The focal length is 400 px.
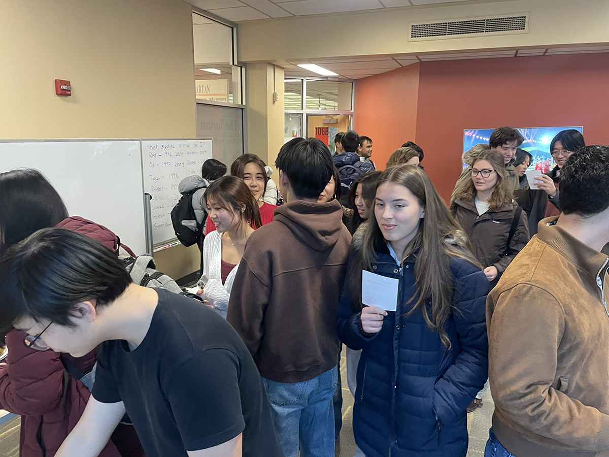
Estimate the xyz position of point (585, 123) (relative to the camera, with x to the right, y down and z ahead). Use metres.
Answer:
(3.79, -1.41, 5.42)

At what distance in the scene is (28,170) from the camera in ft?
4.70

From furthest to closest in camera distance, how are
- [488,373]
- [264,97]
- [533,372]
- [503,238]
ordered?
[264,97]
[503,238]
[488,373]
[533,372]

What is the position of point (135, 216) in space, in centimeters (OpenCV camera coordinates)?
(-153, -11, 363)

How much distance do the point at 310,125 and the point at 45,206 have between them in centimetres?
702

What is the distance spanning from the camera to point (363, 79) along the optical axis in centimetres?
806

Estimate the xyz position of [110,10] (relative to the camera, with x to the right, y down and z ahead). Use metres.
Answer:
(-1.76, -1.97, 3.63)

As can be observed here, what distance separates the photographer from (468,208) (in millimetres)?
2420

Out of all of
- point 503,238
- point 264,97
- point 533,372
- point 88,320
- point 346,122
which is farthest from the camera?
point 346,122

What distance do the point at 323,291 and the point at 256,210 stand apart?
78cm

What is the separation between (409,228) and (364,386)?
0.56m

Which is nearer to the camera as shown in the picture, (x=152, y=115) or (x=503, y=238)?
(x=503, y=238)

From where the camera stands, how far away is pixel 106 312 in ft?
2.48

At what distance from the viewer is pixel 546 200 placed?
2.71 meters

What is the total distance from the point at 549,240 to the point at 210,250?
1.54m

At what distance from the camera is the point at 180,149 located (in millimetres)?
4238

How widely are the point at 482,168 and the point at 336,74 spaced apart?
19.2 feet

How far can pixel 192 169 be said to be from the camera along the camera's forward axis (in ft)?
14.5

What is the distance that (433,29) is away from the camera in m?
4.88

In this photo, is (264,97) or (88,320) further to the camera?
(264,97)

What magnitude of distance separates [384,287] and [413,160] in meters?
2.54

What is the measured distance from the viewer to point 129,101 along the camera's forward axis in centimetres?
392
